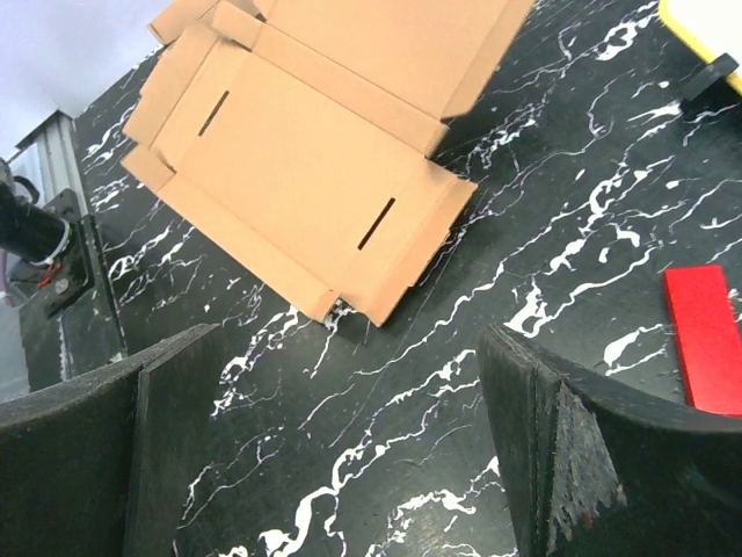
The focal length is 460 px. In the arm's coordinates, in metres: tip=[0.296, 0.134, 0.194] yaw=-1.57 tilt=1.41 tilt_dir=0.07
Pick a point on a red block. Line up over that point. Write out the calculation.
Red block: at (707, 335)
Going straight down, the gripper lands at: (460, 433)
Error right in the picture ≈ 0.147 m
Error up in the picture ≈ 0.035 m
Picture right, in the arm's axes = (cos(yaw), sin(yaw)) = (cos(-1.57), sin(-1.57)) = (0.001, -1.000)
Picture up, in the arm's axes = (-sin(yaw), cos(yaw)) = (1.000, 0.001)
Move = error right · picture right + error up · picture up = 0.147 · (0.001, -1.000) + 0.035 · (1.000, 0.001) = (0.035, -0.147) m
New position = tip + move = (0.296, 0.134) + (0.035, -0.147) = (0.331, -0.013) m
Length of the move = √(0.035² + (-0.147)²) = 0.151 m
Lined up before the move (within 0.02 m)? 0.151 ≥ 0.02, so no
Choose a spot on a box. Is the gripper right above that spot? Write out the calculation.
Box: at (284, 127)
Going straight down, the gripper lands at: (460, 433)
Error right in the picture ≈ -0.108 m
Error up in the picture ≈ 0.249 m
Picture right, in the arm's axes = (cos(yaw), sin(yaw)) = (cos(-1.57), sin(-1.57)) = (0.001, -1.000)
Picture up, in the arm's axes = (-sin(yaw), cos(yaw)) = (1.000, 0.001)
Move = error right · picture right + error up · picture up = -0.108 · (0.001, -1.000) + 0.249 · (1.000, 0.001) = (0.249, 0.108) m
New position = tip + move = (0.296, 0.134) + (0.249, 0.108) = (0.545, 0.242) m
Length of the move = √(0.249² + 0.108²) = 0.271 m
Lined up (within 0.02 m)? 0.271 ≥ 0.02, so no
